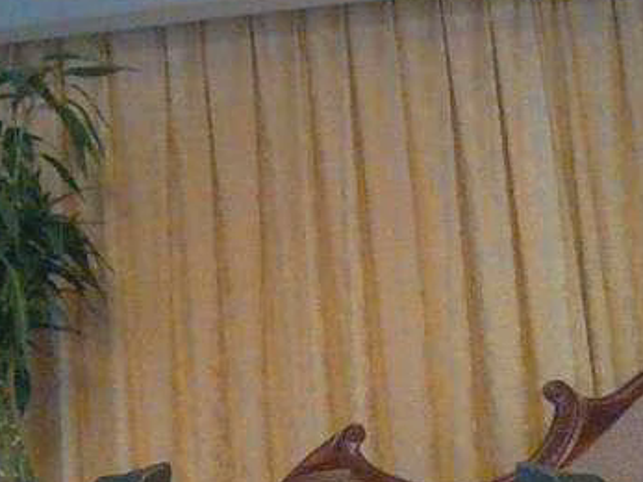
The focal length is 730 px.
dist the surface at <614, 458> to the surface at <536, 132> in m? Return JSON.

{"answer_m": 1.15}

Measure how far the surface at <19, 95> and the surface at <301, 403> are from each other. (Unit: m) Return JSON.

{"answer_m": 1.31}

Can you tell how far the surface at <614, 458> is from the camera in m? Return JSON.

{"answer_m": 1.85}

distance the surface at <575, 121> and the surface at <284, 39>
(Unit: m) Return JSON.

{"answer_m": 1.07}

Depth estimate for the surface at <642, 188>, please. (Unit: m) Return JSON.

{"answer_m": 2.55}

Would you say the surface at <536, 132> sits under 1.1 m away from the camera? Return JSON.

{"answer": false}

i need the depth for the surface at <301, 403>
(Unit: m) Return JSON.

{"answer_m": 2.50}

